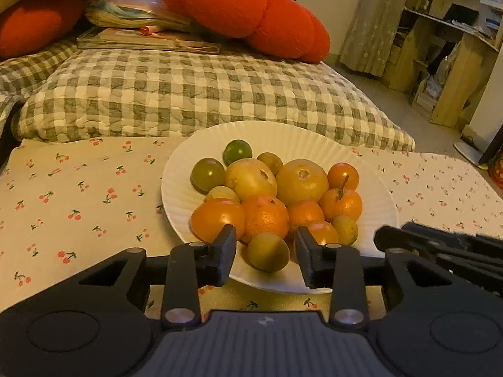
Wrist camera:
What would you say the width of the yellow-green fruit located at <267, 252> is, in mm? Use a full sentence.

To grasp the yellow-green fruit located at <267, 252>, the gripper must open about 29 millimetres.

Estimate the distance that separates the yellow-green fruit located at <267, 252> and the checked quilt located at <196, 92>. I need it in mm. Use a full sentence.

The checked quilt located at <196, 92> lies at a distance from the yellow-green fruit located at <267, 252> of about 230 millimetres.

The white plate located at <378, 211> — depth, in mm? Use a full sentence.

The white plate located at <378, 211> has a depth from the camera of 249 millimetres.

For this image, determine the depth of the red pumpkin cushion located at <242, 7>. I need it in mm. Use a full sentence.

Seen from the camera, the red pumpkin cushion located at <242, 7> lies at a depth of 386 millimetres.

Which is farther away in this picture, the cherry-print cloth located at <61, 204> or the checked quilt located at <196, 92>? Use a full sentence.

As for the cherry-print cloth located at <61, 204> and the checked quilt located at <196, 92>, the farther away is the checked quilt.

